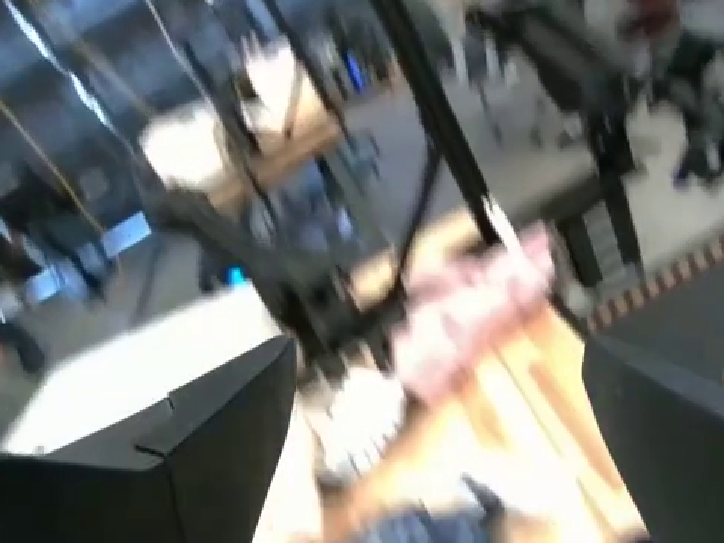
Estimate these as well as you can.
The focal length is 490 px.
Checking: how far is the spot at pixel (183,41) from my camera right now in m? 3.17
How far off is the spot at pixel (659,234) from whoever took this picture in m? 1.69
Who's farther from the camera here, the spot at pixel (489,273) or the spot at pixel (189,163)? spot at pixel (189,163)
I wonder if the spot at pixel (225,373) is further away from the camera than the spot at pixel (261,166). True or false? false
What's the camera depth reading for the spot at pixel (337,180) in m? 2.71
what is distance between the spot at pixel (261,166) and the spot at pixel (183,41)
Give it in m. 1.51
